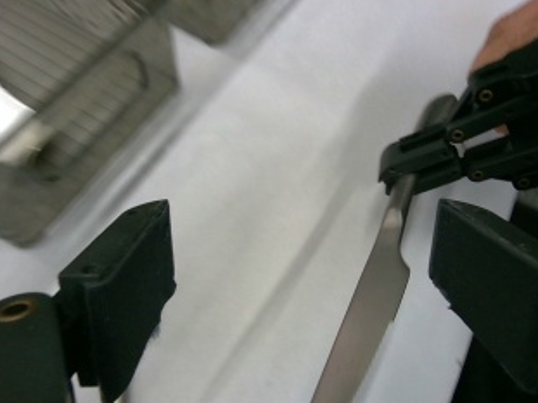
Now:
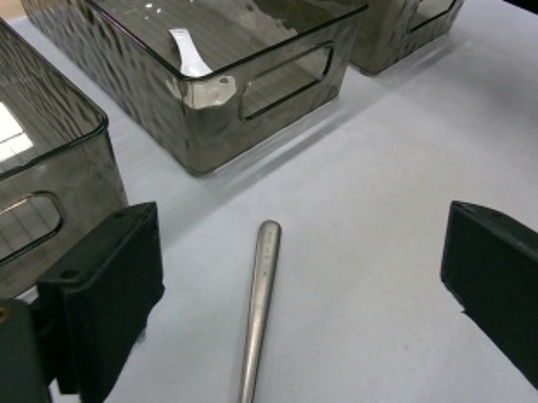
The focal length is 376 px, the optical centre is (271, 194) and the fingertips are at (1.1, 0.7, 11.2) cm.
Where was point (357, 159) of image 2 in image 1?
[208, 170]
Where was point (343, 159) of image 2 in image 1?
[192, 175]
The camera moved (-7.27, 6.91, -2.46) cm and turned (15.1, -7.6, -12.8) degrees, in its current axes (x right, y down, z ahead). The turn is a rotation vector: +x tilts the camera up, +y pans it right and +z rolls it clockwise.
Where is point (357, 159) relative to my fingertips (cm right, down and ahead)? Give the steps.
In image 1: (208, 170)
Lens distortion: small
Corrected for the turn = (208, 170) rotated by (-15.1, 7.6, 12.8) degrees = (254, 261)
Shift in x = 254 - 357 = -103 px
Pixels from centre = 254 - 271 = -17 px
Depth = (focal length × move right - pixels from centre × move ahead) / shift = (376 × (-7.27) - (-17) × (-2.46)) / (-103) = (-2733.52 - 41.82) / (-103) = -2775.34 / (-103) = 26.9 cm
Right of the camera = (x - centre x) × depth / focal length = (357 - 271) × 26.9 / 376 = 6.2 cm
Down from the camera = (y - centre y) × depth / focal length = (159 - 194) × 26.9 / 376 = -2.5 cm
From the fingertips = (right, down, depth) - fingertips = (6.2, -2.5, 26.9) - (1.1, 0.7, 11.2) = (5.1, -3.2, 15.7) cm
Is that point where the fingertips would close? no
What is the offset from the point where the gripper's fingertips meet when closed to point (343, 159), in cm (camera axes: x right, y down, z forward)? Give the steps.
In image 1: (192, 175)
Lens distortion: small
Corrected for the turn = (192, 175) rotated by (-15.1, 7.6, 12.8) degrees = (237, 262)
Shift in x = 237 - 343 = -106 px
Pixels from centre = 237 - 271 = -34 px
Depth = (focal length × move right - pixels from centre × move ahead) / shift = (376 × (-7.27) - (-34) × (-2.46)) / (-106) = (-2733.52 - 83.64) / (-106) = -2817.16 / (-106) = 26.6 cm
Right of the camera = (x - centre x) × depth / focal length = (343 - 271) × 26.6 / 376 = 5.1 cm
Down from the camera = (y - centre y) × depth / focal length = (159 - 194) × 26.6 / 376 = -2.5 cm
From the fingertips = (right, down, depth) - fingertips = (5.1, -2.5, 26.6) - (1.1, 0.7, 11.2) = (4.0, -3.2, 15.4) cm
Is that point where the fingertips would close? no
